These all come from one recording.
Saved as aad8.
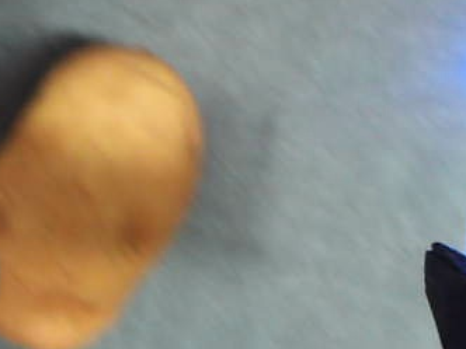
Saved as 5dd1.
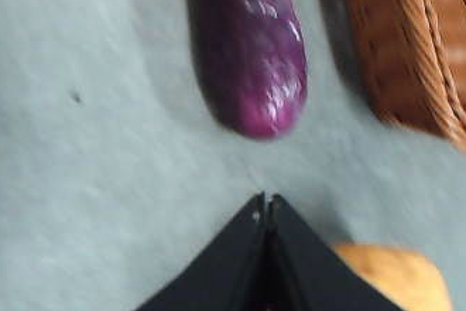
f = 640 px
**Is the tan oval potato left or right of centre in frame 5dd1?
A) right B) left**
A

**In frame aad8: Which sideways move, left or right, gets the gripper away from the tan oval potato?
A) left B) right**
B

